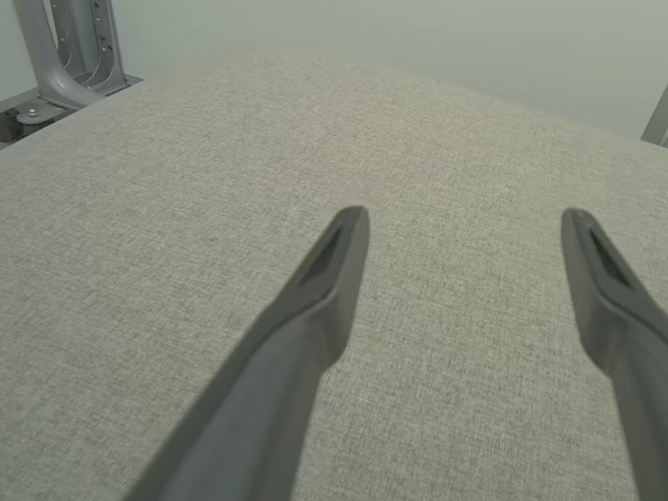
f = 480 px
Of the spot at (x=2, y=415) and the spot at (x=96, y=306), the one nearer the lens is the spot at (x=2, y=415).
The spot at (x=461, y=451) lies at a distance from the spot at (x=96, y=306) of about 16.8 centimeters.
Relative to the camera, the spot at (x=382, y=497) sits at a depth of 18.2 centimeters.
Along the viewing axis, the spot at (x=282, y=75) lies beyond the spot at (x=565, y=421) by 23.3 centimeters.
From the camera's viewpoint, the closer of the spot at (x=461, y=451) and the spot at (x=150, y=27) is the spot at (x=461, y=451).
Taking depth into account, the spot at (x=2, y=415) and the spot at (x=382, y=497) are 14.1 centimeters apart.
